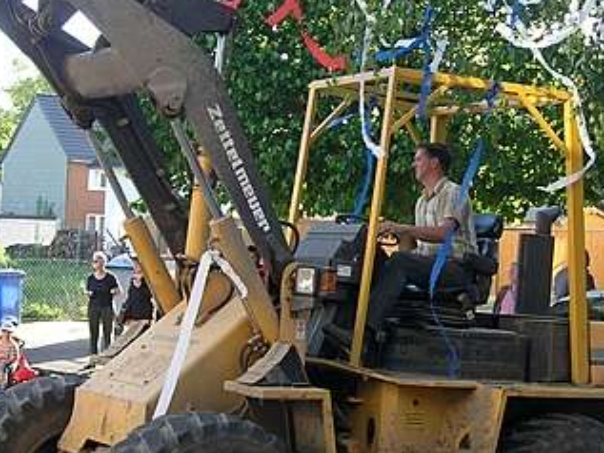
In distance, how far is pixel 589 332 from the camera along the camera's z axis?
801 centimetres

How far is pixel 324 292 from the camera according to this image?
23.4 feet

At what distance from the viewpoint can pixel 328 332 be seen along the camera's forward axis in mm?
7303

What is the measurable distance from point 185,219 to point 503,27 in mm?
2600

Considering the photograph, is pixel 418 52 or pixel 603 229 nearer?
pixel 418 52

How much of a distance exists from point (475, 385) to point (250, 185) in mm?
1565

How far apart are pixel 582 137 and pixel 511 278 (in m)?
1.11

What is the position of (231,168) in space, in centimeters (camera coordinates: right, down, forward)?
(-35, -29, 697)

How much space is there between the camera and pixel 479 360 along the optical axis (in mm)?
7674

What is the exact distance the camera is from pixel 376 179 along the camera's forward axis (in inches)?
283

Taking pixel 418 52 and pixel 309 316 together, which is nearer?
pixel 309 316

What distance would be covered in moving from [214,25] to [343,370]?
188 cm

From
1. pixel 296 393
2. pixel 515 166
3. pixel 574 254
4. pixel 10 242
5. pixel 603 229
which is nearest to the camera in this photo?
pixel 296 393

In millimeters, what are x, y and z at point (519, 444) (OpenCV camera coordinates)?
(1135, 1139, 7366)

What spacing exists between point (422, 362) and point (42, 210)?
219 feet

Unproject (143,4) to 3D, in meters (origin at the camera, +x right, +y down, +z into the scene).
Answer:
(-0.78, -1.09, 6.95)

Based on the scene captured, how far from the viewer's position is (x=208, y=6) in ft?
23.4

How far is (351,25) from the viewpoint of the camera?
914 centimetres

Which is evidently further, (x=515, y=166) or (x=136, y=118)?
(x=515, y=166)

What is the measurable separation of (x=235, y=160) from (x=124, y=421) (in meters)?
1.37

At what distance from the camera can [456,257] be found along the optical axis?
7.65 metres

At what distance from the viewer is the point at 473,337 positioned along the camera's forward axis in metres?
7.67

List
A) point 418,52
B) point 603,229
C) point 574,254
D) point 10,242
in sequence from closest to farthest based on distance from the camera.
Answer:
1. point 574,254
2. point 418,52
3. point 603,229
4. point 10,242
